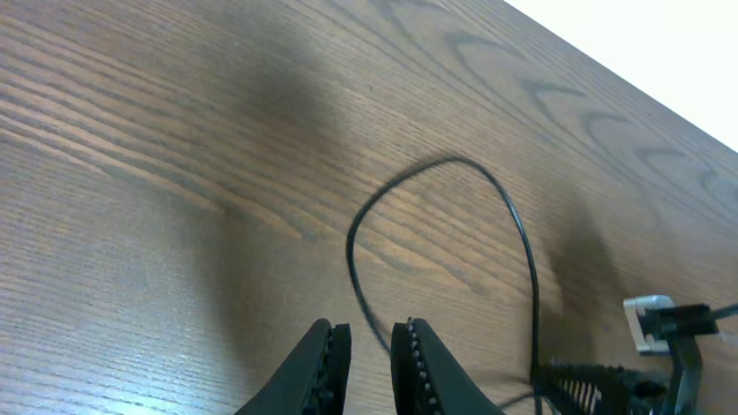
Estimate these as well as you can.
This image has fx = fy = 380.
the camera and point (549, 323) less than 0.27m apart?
no
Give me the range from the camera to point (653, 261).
0.457m
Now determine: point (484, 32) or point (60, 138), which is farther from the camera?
point (484, 32)
